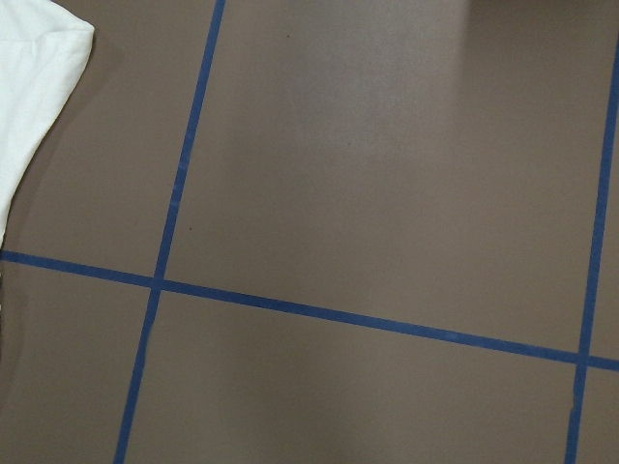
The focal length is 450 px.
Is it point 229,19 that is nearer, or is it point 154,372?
point 154,372

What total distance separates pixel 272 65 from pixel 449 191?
21.4cm

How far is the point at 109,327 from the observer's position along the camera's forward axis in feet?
1.39

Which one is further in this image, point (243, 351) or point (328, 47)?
point (328, 47)

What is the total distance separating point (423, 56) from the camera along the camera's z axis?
441 mm

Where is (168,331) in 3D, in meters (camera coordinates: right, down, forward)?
(-0.133, 0.095, 0.420)

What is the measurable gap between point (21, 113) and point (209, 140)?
193 mm

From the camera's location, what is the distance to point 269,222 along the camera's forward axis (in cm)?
42.8

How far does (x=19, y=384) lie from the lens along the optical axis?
41.9 centimetres

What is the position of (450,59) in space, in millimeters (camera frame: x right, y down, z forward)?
(137, -169, 440)

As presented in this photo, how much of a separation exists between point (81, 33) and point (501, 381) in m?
0.53

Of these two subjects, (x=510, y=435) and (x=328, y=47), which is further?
(x=328, y=47)

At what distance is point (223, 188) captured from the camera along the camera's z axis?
0.43 m

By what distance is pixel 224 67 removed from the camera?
1.466 feet

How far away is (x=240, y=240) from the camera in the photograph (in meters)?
0.43

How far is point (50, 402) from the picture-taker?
1.366 ft

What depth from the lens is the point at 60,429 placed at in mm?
414

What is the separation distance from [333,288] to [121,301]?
201mm

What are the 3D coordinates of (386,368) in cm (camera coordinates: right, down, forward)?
(7.0, 12.7, 41.1)

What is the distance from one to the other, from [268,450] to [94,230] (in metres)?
0.27

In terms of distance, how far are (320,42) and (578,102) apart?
25.8 cm
